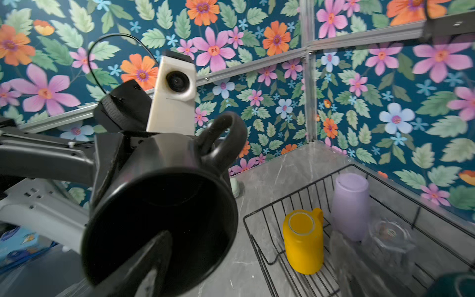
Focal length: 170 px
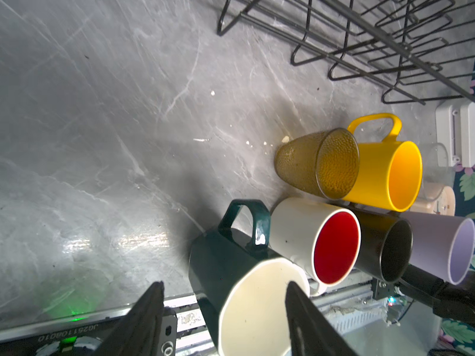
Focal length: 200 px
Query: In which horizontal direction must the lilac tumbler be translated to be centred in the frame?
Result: left
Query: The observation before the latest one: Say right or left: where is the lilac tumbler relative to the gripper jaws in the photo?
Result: right
